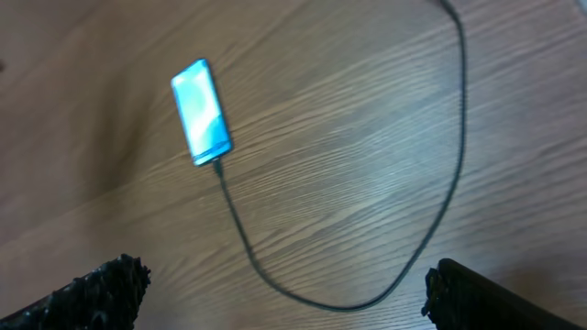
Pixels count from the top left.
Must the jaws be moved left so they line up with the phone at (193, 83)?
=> yes
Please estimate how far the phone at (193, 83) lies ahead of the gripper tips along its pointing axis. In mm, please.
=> Around 407mm to go.
